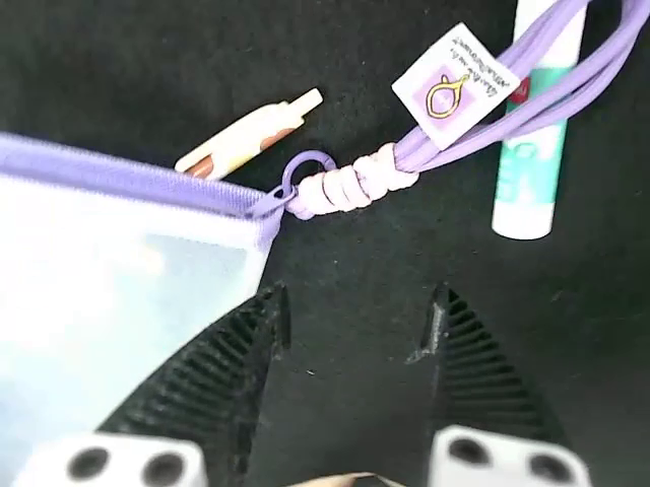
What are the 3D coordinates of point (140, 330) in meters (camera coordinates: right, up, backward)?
(-0.085, -0.044, -0.221)

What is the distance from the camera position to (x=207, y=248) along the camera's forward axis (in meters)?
0.202

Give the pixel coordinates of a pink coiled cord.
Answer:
(345,188)

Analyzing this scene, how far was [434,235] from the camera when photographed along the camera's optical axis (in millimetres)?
195

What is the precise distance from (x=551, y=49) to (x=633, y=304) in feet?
0.401

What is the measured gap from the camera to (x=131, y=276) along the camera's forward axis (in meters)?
0.210

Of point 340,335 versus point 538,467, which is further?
point 340,335

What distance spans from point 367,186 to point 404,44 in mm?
52

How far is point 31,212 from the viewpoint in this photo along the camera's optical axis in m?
0.198

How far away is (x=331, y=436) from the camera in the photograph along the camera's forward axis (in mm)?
247

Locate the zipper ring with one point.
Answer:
[306,167]

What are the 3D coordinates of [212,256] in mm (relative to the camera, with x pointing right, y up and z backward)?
(-47, -8, -204)

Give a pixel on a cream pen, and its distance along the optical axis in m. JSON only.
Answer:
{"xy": [249, 131], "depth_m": 0.173}

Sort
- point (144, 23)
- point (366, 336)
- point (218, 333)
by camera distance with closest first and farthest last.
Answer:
point (218, 333), point (144, 23), point (366, 336)

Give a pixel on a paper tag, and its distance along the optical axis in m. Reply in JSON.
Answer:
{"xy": [454, 72], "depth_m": 0.148}

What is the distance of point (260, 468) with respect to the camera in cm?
26.1

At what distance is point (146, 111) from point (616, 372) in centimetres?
24.0

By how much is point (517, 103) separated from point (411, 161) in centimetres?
4.2

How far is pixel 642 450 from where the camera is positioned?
24.1cm

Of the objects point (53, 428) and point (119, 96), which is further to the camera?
point (53, 428)

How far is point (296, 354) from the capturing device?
0.737 feet

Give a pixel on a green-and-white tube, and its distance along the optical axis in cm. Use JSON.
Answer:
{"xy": [528, 151], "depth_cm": 16.4}
